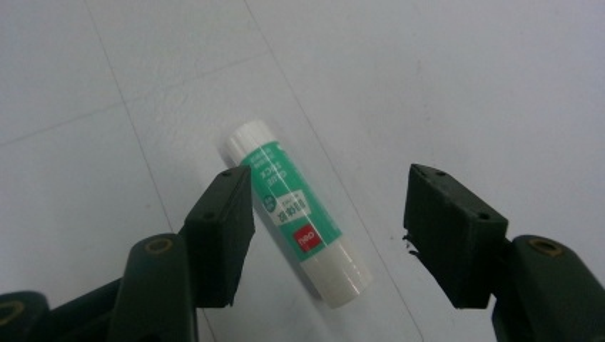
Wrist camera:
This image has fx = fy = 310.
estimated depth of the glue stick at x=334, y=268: 144 mm
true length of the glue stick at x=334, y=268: 97 mm
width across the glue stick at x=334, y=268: 23 mm
